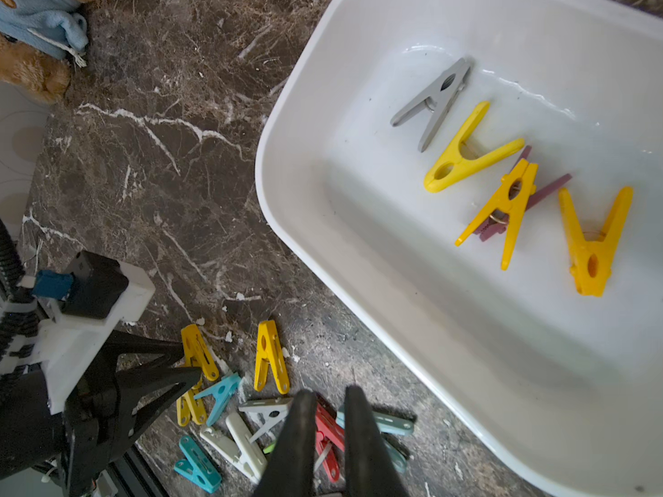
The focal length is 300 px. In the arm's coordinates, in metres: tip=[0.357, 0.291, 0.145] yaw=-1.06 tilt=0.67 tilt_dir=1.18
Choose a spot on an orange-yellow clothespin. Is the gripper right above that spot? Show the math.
Orange-yellow clothespin: at (508, 201)
Going straight down, the gripper lands at: (386, 346)
Gap right in the image ≈ 0.057 m
Gap up in the image ≈ 0.070 m
Image right, in the arm's axes = (cos(yaw), sin(yaw)) = (cos(-1.06), sin(-1.06)) = (0.489, -0.872)
Image up, in the arm's axes = (-sin(yaw), cos(yaw)) = (0.872, 0.489)
Move = gap right × image right + gap up × image up = 0.057 × (0.489, -0.872) + 0.070 × (0.872, 0.489) = (0.089, -0.015) m
Target = tip + move = (0.357, 0.291) + (0.089, -0.015) = (0.446, 0.276) m
Length of the move = √(0.089² + (-0.015)²) = 0.090 m
Lined up (within 0.02 m)? 0.090 ≥ 0.02, so no
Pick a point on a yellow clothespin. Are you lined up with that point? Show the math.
Yellow clothespin: at (593, 255)
Going straight down, the gripper lands at: (386, 346)
Gap right in the image ≈ 0.097 m
Gap up in the image ≈ 0.043 m
Image right, in the arm's axes = (cos(yaw), sin(yaw)) = (cos(-1.06), sin(-1.06)) = (0.489, -0.872)
Image up, in the arm's axes = (-sin(yaw), cos(yaw)) = (0.872, 0.489)
Move = gap right × image right + gap up × image up = 0.097 × (0.489, -0.872) + 0.043 × (0.872, 0.489) = (0.085, -0.064) m
Target = tip + move = (0.357, 0.291) + (0.085, -0.064) = (0.442, 0.227) m
Length of the move = √(0.085² + (-0.064)²) = 0.106 m
Lined up (within 0.02 m)? 0.106 ≥ 0.02, so no
